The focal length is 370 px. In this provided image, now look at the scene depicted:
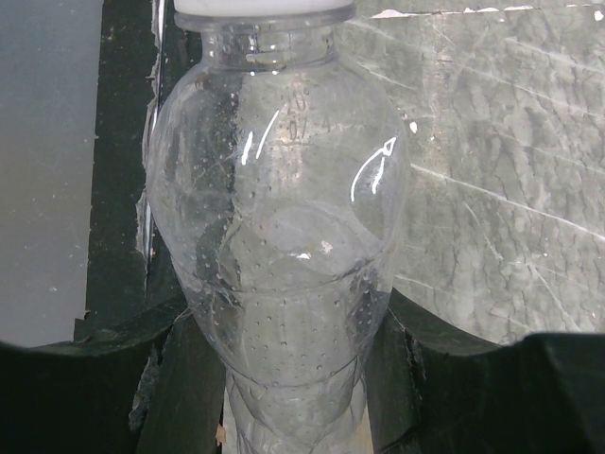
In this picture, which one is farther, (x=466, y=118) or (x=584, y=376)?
(x=466, y=118)

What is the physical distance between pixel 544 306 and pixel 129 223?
305mm

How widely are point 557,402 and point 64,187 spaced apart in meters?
0.354

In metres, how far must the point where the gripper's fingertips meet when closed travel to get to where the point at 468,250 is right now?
0.156

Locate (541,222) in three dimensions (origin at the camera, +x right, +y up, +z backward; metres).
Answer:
(0.156, 0.002, -0.248)

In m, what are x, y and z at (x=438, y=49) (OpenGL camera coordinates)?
(0.093, 0.126, -0.266)

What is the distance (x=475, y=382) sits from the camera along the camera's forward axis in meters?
0.043

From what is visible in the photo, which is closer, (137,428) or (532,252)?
(137,428)

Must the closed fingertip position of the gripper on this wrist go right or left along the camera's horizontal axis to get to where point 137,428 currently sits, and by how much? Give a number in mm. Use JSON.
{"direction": "left", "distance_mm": 26}

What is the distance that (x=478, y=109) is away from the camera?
0.259 meters

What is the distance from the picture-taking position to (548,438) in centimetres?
3.0

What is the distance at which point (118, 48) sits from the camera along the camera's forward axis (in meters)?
0.302

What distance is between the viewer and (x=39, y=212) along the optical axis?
0.305 metres

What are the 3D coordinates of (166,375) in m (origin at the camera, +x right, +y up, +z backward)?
(-0.028, -0.030, -0.073)

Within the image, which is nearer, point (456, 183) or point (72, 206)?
point (456, 183)

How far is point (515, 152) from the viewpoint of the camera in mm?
253

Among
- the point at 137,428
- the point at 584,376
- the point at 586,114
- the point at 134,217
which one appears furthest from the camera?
the point at 134,217

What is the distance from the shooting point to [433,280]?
0.843 ft

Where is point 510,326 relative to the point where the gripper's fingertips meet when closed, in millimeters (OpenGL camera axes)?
(140, -50, -98)

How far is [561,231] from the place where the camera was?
0.807 feet

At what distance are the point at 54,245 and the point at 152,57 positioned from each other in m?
0.172

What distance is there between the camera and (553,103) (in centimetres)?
25.1

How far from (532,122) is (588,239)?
0.087m

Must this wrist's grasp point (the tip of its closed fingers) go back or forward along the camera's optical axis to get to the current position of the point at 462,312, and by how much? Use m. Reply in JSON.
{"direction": "forward", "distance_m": 0.103}

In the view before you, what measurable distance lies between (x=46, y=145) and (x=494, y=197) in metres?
0.355

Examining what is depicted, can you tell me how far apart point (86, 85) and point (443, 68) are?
11.18 inches

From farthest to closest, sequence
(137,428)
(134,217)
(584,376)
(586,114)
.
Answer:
(134,217) > (586,114) > (137,428) > (584,376)
